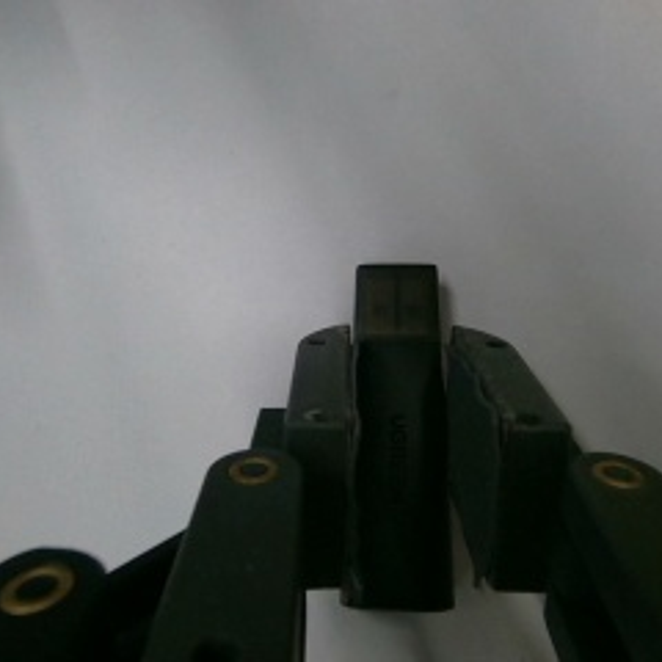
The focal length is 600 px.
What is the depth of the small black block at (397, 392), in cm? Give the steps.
Actual size: about 5.1 cm
Endpoints: (397, 266), (397, 608)
Apparent size = 608 - 266 = 342 px
Distance = focal length * actual size / apparent size = 600 * 5.1 / 342 = 8.9 cm
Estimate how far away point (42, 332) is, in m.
0.124
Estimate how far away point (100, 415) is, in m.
0.118
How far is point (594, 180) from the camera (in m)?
0.129
